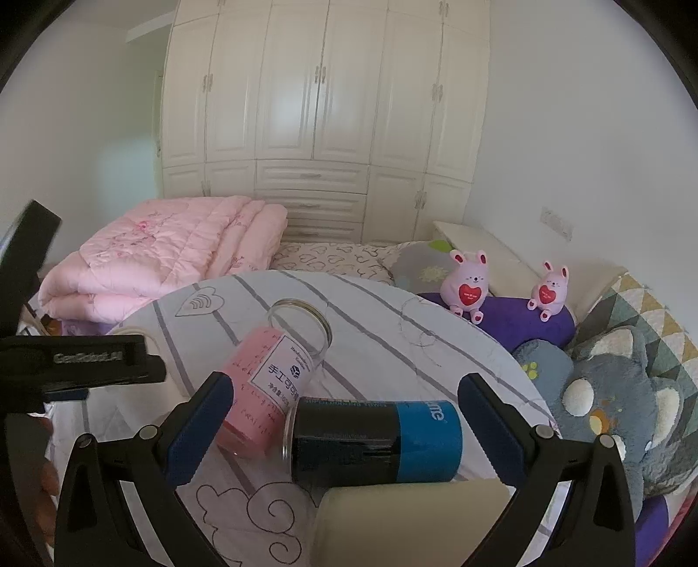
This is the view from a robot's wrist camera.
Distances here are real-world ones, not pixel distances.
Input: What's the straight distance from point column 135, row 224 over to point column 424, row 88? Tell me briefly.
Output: Close to 191.3 cm.
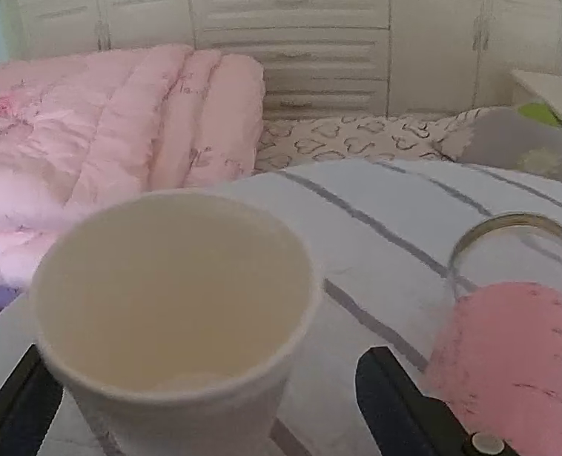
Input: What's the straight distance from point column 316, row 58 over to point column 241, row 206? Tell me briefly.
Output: Close to 176.9 cm.
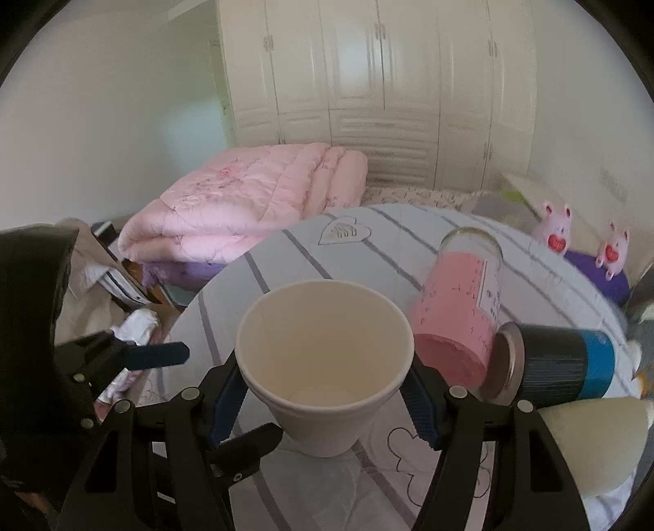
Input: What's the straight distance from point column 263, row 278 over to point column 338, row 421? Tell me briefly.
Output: Close to 19.9 cm.
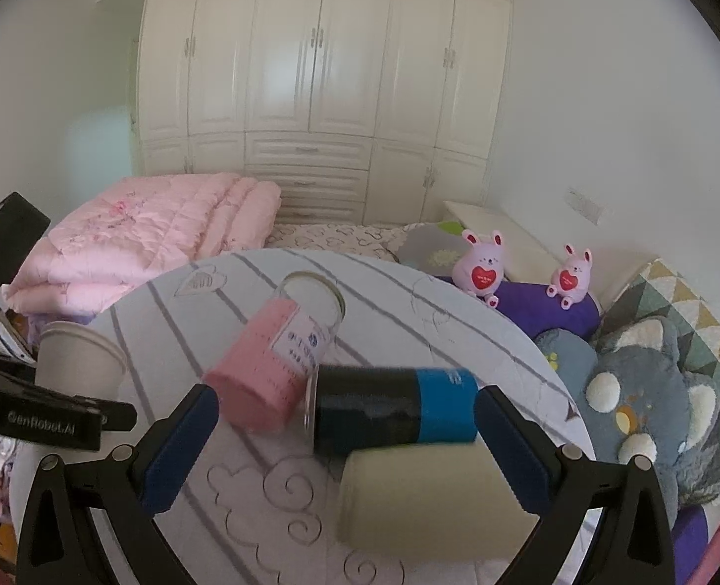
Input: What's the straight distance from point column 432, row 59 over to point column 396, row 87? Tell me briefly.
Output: Close to 31.1 cm.
